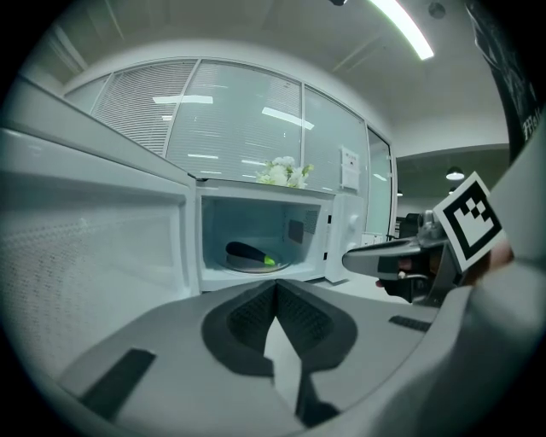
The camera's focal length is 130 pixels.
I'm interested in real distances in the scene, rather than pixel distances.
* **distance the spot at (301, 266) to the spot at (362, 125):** 210.4 centimetres
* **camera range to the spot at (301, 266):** 35.3 centimetres
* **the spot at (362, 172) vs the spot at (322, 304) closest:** The spot at (322, 304)
